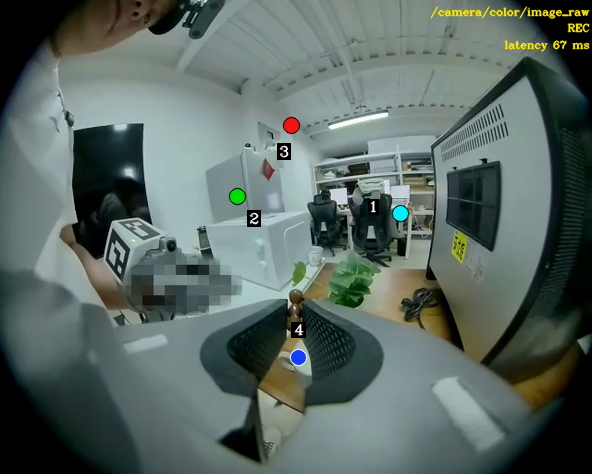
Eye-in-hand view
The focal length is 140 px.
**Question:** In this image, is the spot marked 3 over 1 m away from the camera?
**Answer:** yes

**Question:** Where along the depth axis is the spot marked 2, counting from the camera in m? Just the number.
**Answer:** 1.07

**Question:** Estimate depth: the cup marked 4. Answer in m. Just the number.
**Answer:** 0.20

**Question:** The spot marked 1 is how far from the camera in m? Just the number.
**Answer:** 1.71

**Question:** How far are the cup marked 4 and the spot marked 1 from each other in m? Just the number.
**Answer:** 2.17

